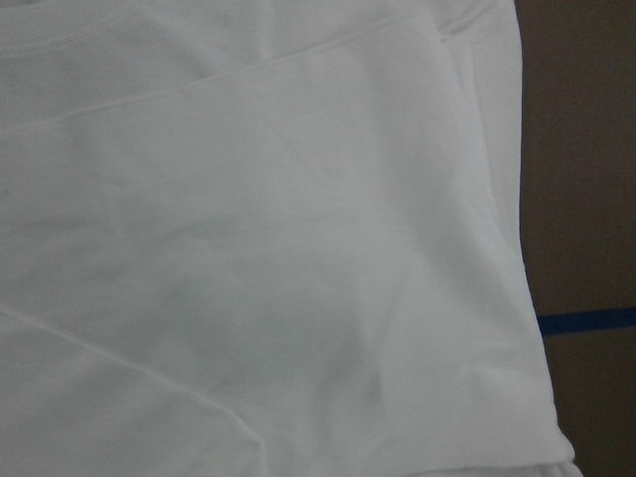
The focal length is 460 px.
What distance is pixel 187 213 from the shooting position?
0.20 meters

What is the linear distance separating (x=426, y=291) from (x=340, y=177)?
67mm

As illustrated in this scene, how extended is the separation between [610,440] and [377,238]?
5.93 inches

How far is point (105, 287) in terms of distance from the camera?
0.622 feet

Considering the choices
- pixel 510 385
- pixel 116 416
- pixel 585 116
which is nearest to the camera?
pixel 116 416

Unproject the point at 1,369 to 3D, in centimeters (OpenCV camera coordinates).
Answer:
(-12.2, 5.1, 17.6)

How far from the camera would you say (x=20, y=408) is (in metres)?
0.17

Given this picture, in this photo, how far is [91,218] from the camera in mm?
195

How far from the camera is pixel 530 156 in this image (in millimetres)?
247

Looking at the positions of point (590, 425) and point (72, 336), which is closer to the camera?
point (72, 336)

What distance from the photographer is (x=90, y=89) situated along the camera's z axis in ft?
0.68

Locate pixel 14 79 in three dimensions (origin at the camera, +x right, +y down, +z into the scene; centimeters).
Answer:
(-13.4, -7.0, 20.2)

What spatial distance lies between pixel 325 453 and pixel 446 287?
0.297ft

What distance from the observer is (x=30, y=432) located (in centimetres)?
17.3

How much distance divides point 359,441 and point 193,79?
180mm

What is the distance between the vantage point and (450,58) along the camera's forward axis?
0.808 ft

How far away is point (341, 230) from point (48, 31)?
16.2 cm

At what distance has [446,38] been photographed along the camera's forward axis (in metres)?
0.25

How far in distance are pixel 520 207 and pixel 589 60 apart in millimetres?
110

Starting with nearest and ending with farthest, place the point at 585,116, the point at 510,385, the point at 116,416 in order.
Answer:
the point at 116,416 < the point at 510,385 < the point at 585,116

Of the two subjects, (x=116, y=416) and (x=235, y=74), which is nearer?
(x=116, y=416)

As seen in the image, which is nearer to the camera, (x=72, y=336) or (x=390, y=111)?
(x=72, y=336)

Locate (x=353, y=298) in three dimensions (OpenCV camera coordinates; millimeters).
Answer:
(15, 28, 208)
